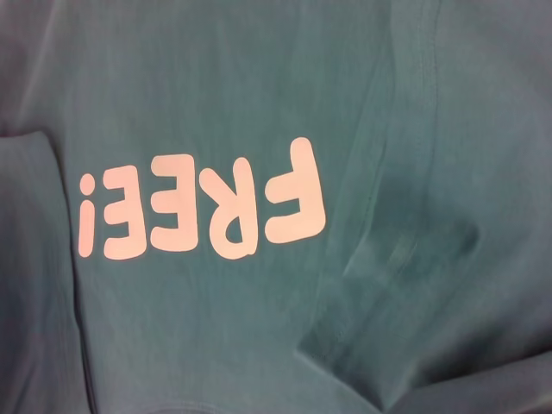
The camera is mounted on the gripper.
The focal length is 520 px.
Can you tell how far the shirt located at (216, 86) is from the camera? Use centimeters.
Estimated at 27.7 cm.
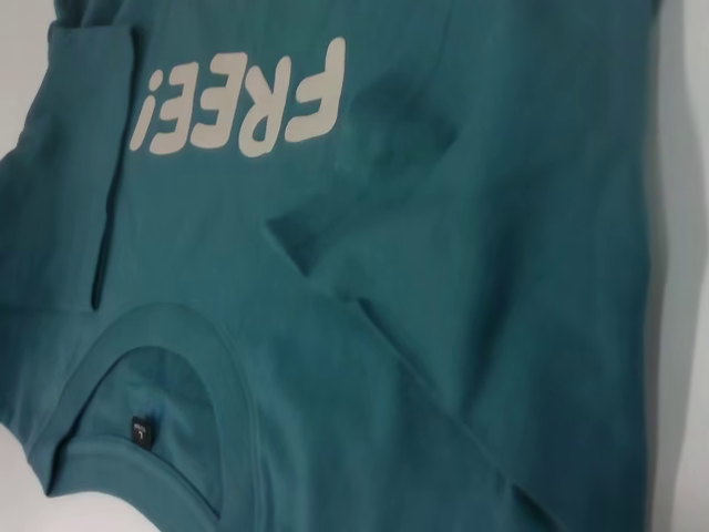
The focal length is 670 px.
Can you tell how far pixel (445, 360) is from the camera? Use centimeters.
Estimated at 21.9 cm.
